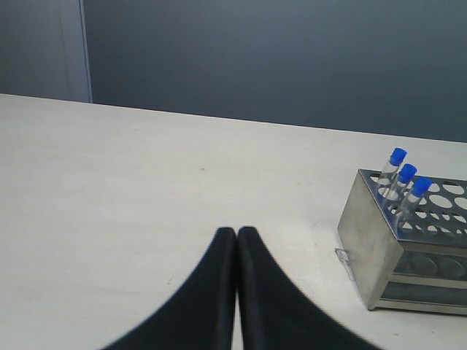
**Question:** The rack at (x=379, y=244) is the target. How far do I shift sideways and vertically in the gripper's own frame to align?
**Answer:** 13.7 cm right and 12.3 cm down

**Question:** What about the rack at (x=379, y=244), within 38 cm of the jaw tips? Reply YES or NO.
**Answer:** YES

